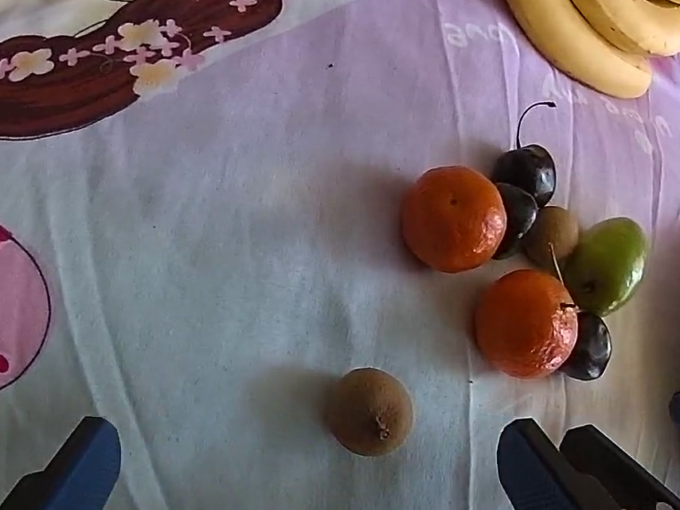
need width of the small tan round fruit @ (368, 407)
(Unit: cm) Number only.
2.7
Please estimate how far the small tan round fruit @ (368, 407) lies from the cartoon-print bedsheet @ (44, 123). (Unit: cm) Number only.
13.9
